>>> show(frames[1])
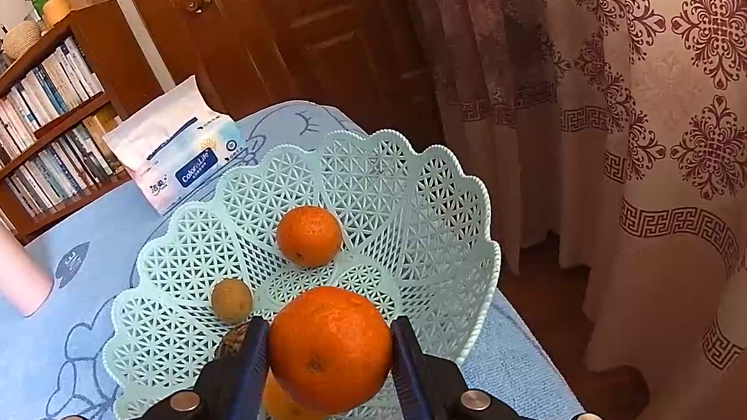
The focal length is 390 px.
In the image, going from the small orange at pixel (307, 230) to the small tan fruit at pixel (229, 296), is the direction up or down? Down.
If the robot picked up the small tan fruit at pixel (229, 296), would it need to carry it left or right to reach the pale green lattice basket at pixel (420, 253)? Right.
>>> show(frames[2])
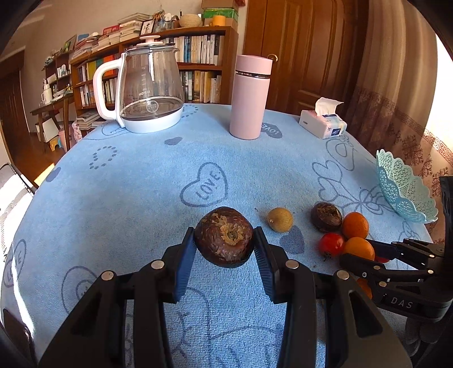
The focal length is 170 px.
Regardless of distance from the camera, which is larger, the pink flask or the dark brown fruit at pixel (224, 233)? The pink flask.
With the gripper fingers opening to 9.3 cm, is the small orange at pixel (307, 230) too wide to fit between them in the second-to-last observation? No.
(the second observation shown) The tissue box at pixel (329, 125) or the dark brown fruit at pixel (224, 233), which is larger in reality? The tissue box.
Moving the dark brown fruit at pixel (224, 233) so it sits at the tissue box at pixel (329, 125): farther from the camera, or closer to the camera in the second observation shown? Farther.
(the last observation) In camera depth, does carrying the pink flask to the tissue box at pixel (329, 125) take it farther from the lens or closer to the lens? Farther.
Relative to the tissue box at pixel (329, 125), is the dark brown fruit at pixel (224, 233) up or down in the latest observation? Down.
